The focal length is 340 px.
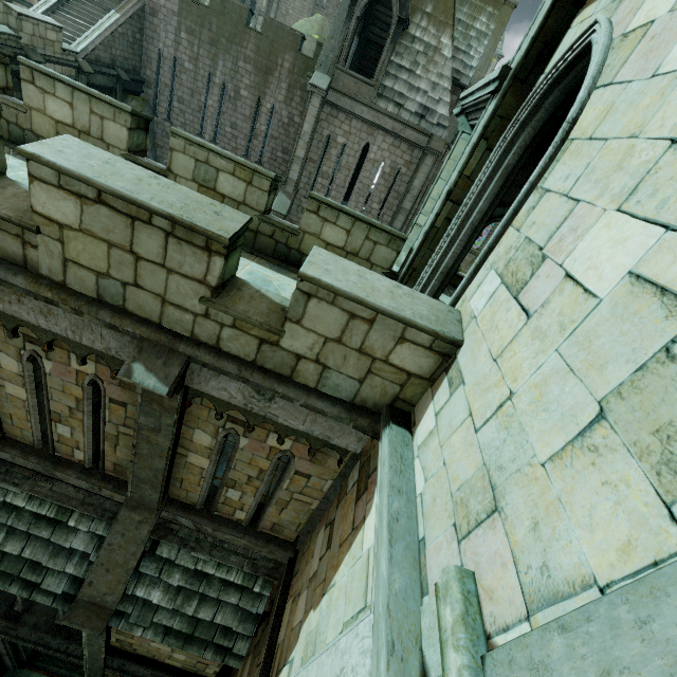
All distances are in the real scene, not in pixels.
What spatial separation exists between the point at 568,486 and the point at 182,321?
4048 mm

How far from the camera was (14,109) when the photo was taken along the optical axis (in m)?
6.42

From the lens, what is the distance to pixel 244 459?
5.70 metres

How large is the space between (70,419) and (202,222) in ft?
15.5

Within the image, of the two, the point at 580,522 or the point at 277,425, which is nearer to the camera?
the point at 580,522

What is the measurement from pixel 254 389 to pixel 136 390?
2126mm

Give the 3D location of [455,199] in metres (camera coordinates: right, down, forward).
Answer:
(2.04, -2.43, 5.92)

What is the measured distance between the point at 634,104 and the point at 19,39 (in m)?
22.2

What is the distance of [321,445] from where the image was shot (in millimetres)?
5199

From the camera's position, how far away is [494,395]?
2797 mm

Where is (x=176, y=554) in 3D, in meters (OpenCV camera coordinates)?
(-3.32, 4.43, 6.93)

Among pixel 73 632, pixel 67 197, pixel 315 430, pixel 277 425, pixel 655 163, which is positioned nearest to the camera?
pixel 655 163

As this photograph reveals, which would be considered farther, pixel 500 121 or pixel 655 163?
pixel 500 121

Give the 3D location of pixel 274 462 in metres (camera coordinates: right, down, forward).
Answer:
(-1.06, 2.07, 5.63)

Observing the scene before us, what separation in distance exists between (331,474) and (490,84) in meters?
6.90

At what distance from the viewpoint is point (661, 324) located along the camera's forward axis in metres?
1.70

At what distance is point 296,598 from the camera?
591cm

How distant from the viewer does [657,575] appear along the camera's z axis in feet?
4.11

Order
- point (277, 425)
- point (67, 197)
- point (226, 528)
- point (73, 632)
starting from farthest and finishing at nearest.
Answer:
point (73, 632) > point (226, 528) > point (277, 425) > point (67, 197)

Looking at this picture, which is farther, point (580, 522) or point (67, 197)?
point (67, 197)

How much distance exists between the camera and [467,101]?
712 cm

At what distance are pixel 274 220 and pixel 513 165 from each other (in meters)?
4.28

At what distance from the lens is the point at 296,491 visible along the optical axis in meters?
5.96
